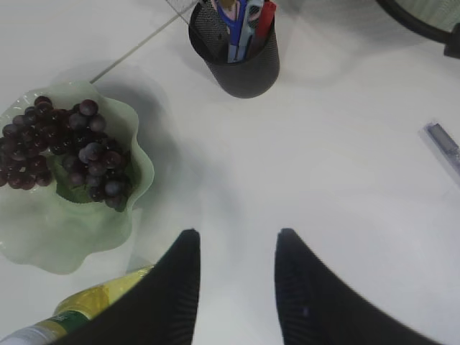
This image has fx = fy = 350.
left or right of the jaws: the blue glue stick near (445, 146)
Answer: right
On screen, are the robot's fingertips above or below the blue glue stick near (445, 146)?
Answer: below
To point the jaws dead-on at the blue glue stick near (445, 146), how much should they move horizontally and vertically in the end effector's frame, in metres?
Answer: 0.221 m to the right and 0.047 m down
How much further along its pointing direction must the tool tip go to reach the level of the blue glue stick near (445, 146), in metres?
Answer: approx. 0.255 m
